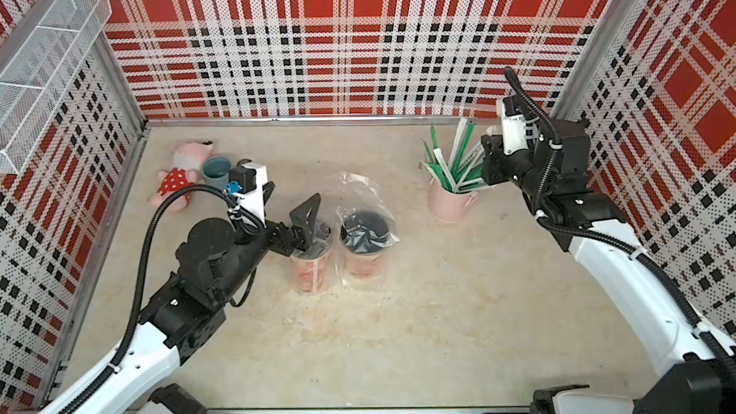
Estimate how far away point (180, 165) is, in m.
1.052
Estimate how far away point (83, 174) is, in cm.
101.1
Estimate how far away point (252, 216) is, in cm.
59.8
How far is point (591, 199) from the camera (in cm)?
57.8
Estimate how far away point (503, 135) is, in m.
0.704
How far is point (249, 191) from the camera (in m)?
0.600
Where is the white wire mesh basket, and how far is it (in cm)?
(28, 81), 77.5 cm
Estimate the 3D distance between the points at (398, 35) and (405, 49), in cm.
4.9
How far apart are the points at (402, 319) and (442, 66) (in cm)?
65.4
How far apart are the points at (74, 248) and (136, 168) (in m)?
0.254
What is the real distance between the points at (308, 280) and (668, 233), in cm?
72.0
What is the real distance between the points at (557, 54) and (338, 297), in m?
0.807
